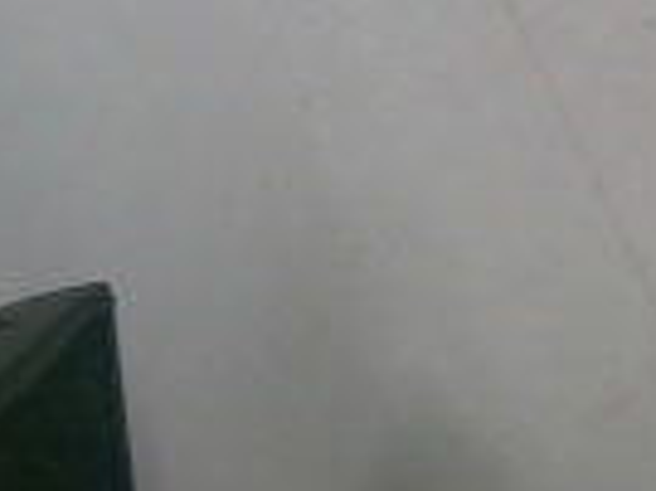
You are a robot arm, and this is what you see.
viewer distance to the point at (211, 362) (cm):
13
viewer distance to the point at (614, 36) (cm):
13
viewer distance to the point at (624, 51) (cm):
13
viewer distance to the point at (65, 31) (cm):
16
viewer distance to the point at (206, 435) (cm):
13
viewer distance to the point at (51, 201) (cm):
15
